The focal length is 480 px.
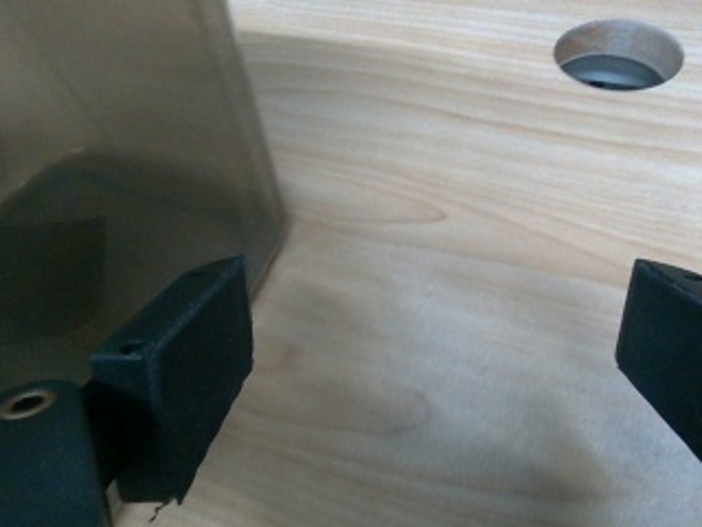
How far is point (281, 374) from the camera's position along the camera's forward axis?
0.453 ft

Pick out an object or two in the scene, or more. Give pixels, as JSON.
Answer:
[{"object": "box wall", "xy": [88, 141]}]

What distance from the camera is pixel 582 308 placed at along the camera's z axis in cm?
13.1

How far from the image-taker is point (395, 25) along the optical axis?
0.750 ft

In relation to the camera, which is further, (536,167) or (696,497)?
(536,167)

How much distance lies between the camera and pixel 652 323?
8.4 centimetres

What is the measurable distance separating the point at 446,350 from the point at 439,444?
0.084 feet

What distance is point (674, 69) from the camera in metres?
0.187

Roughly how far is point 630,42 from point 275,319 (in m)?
0.194

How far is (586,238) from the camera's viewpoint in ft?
0.471

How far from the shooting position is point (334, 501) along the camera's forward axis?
0.116m

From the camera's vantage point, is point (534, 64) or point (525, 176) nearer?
point (525, 176)

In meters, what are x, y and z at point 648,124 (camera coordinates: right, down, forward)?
(0.108, -0.051, 0.165)

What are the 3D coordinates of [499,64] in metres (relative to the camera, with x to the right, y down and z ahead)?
(0.063, -0.085, 0.199)

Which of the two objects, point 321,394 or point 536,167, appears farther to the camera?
point 536,167

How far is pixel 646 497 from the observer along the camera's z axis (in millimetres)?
103

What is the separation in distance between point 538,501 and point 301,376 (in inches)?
2.70

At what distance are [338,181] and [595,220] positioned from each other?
0.089 meters
